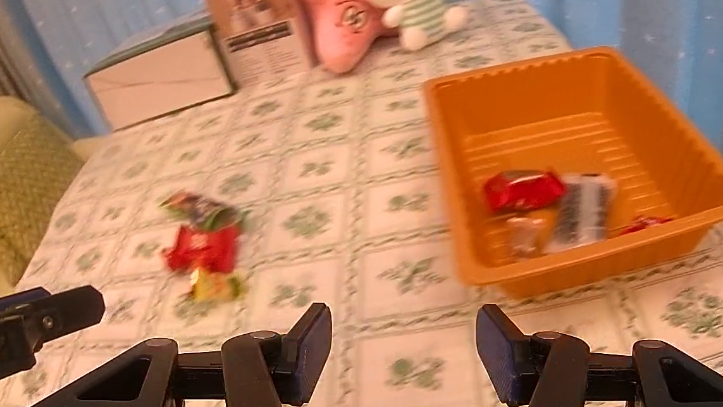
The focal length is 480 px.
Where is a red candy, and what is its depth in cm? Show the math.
Location: (522, 190)
Endpoints: (484, 191), (565, 189)
Span in pixels = sqrt((565 - 484)^2 + (191 - 189)^2) = 81 px
Physical span ≈ 6.9 cm
Distance = focal length * physical span / span in pixels = 480 * 6.9 / 81 = 40.9 cm
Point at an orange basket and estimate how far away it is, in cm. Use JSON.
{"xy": [586, 110], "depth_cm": 47.9}
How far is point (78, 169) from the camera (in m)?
1.215
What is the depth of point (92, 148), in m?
1.237
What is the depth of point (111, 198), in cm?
58.0
